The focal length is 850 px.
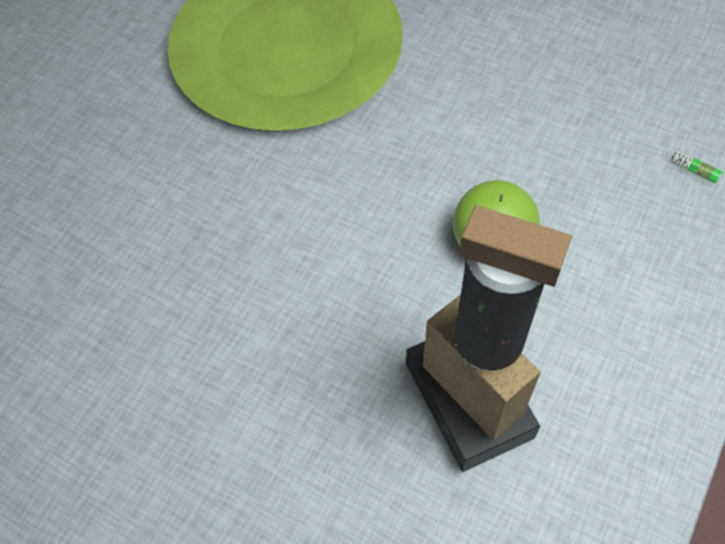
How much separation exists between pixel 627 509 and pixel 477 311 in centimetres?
27.2

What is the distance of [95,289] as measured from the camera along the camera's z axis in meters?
0.831

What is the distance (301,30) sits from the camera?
0.985 meters

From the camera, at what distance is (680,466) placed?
0.730 metres

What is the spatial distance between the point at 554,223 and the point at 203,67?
1.396 feet

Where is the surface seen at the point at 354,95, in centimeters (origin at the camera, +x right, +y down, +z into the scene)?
(-0.9, -19.1, 92.3)

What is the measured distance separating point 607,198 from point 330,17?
386 mm

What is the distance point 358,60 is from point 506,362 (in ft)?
1.514

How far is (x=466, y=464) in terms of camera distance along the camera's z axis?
2.334ft

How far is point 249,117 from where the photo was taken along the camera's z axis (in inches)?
35.93

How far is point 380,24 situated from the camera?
97.4 cm

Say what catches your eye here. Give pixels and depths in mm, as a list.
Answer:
- plate (283, 58): 965 mm
- battery (696, 167): 864 mm
- box (514, 245): 509 mm

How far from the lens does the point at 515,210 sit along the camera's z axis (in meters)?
0.774

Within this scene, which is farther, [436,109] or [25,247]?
[436,109]

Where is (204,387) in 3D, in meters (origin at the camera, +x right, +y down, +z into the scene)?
(-0.145, 0.105, 0.778)

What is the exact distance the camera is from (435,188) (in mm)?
877

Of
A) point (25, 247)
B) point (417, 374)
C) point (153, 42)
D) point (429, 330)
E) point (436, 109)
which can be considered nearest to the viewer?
point (429, 330)

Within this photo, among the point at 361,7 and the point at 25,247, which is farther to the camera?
the point at 361,7
